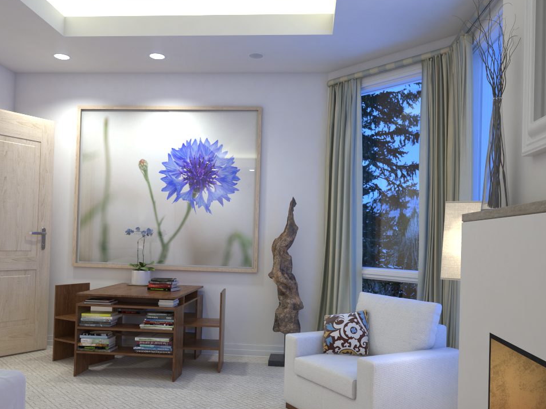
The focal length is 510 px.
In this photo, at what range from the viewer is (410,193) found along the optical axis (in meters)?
3.91

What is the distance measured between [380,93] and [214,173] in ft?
5.13

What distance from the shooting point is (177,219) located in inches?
178

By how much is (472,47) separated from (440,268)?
4.85 ft

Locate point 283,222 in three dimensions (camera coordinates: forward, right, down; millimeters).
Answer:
(4461, 90, 162)

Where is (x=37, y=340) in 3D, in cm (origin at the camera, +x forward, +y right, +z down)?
(431, -204, 118)

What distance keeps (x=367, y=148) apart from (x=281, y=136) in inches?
30.3

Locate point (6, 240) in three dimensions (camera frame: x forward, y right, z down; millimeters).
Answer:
(4128, -2185, 297)

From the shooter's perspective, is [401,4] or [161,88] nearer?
[401,4]

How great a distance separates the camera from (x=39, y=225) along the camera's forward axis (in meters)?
4.37

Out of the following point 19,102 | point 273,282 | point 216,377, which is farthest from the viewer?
point 19,102

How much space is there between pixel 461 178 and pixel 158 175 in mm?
2583

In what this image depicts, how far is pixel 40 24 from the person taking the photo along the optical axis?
3.64m

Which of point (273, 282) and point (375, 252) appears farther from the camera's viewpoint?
point (273, 282)

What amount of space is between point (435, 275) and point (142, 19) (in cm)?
282

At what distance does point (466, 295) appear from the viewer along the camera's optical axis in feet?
5.47

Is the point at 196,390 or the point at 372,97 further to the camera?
the point at 372,97

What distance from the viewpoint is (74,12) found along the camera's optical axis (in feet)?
13.0

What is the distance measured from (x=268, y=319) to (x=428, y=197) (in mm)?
1730

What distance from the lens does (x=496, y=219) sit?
4.67ft

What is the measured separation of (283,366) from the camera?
13.3 ft

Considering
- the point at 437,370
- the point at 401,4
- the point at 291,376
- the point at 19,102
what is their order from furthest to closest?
the point at 19,102
the point at 401,4
the point at 291,376
the point at 437,370

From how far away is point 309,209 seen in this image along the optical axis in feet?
14.6
